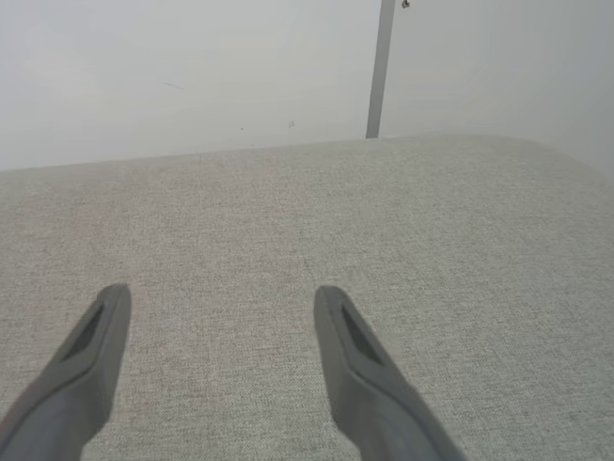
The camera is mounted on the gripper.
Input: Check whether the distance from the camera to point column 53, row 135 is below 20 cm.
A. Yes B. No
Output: B
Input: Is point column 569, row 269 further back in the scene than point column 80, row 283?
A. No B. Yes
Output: B
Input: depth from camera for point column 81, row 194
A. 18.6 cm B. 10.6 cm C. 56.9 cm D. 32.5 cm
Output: D
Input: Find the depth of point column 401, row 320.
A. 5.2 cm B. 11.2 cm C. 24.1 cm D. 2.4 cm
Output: C
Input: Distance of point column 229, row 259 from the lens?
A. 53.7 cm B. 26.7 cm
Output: B
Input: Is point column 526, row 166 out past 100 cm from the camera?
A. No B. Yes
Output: A
